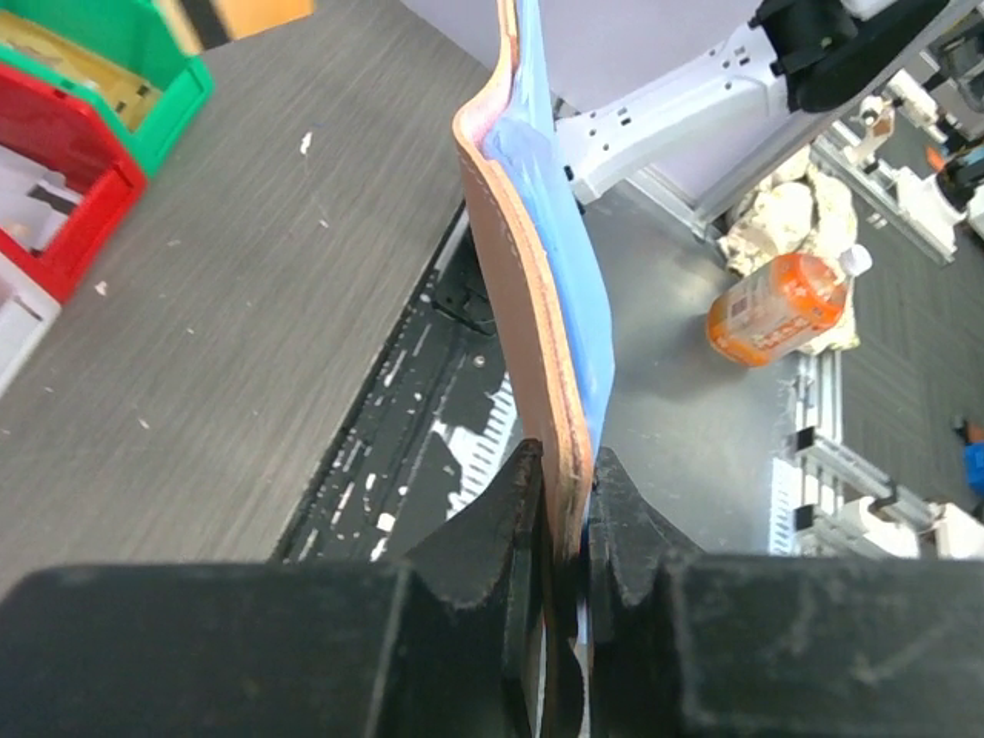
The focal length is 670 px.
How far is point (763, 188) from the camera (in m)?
0.91
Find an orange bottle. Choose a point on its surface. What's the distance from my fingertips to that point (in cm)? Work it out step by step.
Where the fingertips would meet: pixel (560, 453), depth ≈ 14.9 cm
Orange bottle: pixel (786, 300), depth ≈ 73.7 cm
Forward = object depth - fingertip depth = 73.7 - 14.9 = 58.8 cm
Right of the fingertips ≈ 24.1 cm
Down from the fingertips ≈ -9.9 cm
Total distance = √(forward² + right² + down²) = √(58.8² + 24.1² + (-9.9)²) = 64.3 cm
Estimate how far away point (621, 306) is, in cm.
77.1
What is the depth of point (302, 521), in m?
0.48
